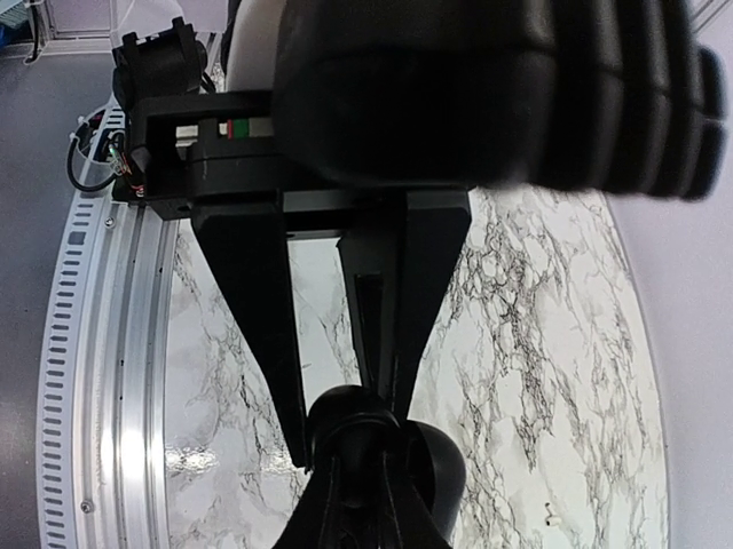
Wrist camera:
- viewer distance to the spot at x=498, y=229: 0.51 metres.
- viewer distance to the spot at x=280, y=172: 0.08 metres.
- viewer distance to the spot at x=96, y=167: 0.37 metres.
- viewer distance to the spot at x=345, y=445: 0.09 metres.
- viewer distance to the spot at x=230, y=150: 0.08 metres.
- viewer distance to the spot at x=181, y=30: 0.28 metres.
